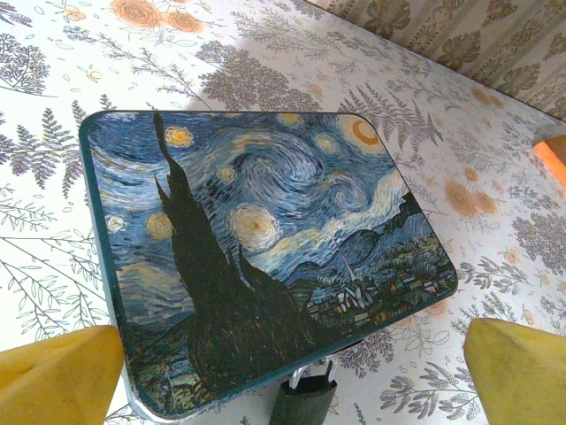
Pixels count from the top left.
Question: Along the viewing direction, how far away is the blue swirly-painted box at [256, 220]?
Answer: 156 mm

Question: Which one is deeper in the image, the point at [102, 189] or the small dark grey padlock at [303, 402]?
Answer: the small dark grey padlock at [303, 402]

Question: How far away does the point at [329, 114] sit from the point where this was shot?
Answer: 218 mm

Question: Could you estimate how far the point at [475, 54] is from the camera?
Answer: 543 mm

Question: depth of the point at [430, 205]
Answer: 344 mm

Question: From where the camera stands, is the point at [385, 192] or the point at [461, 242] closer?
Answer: the point at [385, 192]

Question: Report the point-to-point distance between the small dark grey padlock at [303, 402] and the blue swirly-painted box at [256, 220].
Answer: 95 mm

